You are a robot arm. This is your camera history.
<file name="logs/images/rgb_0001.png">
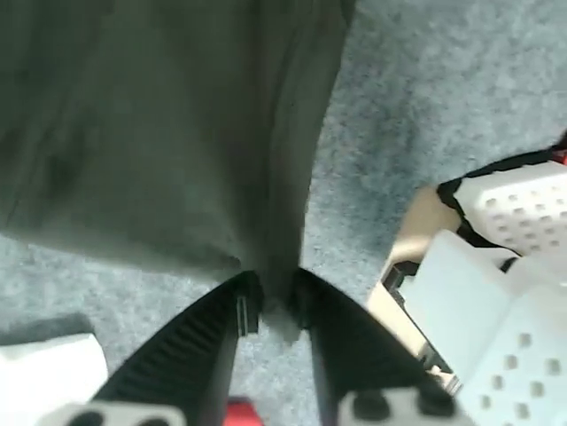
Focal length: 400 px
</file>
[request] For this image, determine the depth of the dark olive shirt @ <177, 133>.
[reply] 14.1 cm
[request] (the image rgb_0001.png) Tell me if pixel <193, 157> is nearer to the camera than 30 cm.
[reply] yep
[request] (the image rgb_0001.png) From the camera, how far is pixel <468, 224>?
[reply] 20.0 cm
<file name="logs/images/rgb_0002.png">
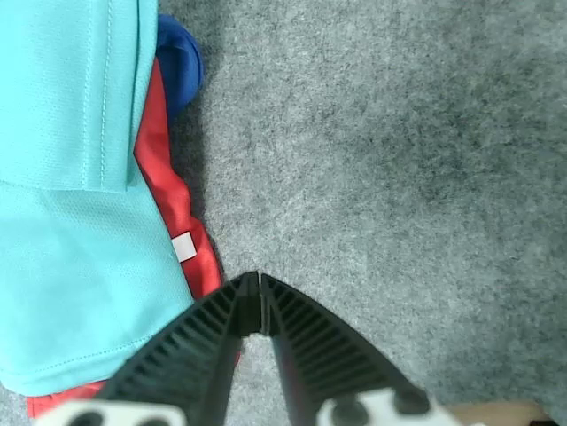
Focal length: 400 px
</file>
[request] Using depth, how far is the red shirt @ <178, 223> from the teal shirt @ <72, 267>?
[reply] 5.2 cm
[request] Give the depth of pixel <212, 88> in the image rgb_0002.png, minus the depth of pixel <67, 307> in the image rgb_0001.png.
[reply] 4.4 cm
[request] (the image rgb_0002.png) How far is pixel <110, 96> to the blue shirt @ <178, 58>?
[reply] 4.2 cm
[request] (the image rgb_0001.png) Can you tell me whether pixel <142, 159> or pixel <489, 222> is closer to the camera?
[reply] pixel <142, 159>
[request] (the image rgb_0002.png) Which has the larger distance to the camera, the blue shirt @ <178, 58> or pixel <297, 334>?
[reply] the blue shirt @ <178, 58>
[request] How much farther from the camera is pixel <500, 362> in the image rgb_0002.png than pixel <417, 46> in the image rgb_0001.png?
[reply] 3.4 cm
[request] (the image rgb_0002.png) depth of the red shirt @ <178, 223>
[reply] 20.4 cm
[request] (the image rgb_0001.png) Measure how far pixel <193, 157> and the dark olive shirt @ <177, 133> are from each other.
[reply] 1.0 cm
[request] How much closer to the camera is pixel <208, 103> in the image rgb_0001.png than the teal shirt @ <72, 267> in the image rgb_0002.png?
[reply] 5.1 cm
